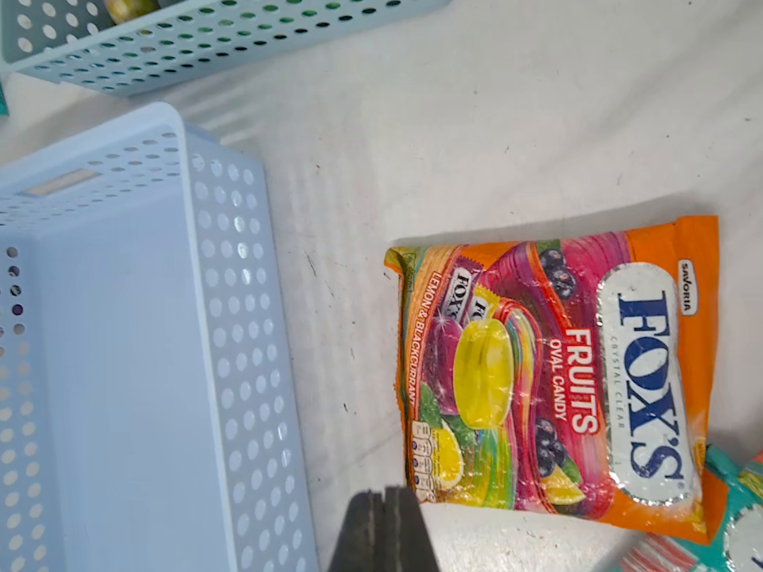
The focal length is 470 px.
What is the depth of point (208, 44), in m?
0.29
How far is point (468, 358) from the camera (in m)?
0.25
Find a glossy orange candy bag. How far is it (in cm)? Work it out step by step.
Position in the image: (558, 339)
Endpoints: (397, 378), (711, 378)
Span in pixels = 711 - 397 = 314 px
Actual span: about 15.2 cm
Depth = focal length * actual span / span in pixels = 470 * 15.2 / 314 = 22.8 cm
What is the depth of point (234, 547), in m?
0.23
